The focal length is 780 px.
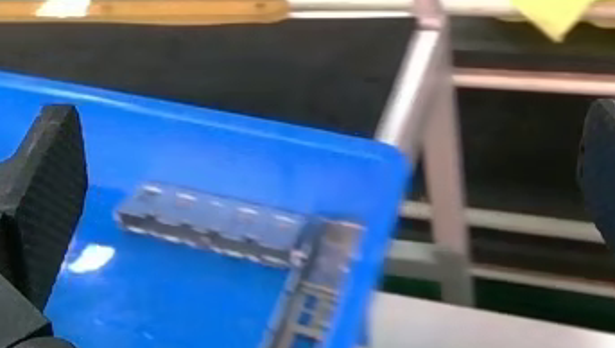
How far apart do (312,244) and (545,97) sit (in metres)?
1.20

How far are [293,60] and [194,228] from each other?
229 millimetres

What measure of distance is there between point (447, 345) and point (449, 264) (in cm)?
17.1

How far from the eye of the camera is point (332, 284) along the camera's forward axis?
0.44 meters

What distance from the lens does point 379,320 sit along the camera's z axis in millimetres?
733

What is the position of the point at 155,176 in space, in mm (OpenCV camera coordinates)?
(-98, 1, 501)

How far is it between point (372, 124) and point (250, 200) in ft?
0.45

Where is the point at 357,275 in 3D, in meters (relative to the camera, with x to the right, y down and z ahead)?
(0.023, 0.046, 0.372)

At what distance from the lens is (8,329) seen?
3.77 inches

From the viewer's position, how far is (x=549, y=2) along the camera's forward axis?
0.95m

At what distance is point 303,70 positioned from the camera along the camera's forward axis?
637 millimetres

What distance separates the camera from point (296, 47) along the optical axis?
667mm

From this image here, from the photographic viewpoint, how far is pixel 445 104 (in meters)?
0.73

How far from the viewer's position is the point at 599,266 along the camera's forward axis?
1290 millimetres

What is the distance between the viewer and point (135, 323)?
0.44 meters

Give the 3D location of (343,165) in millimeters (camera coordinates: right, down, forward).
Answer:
(20, -6, 440)
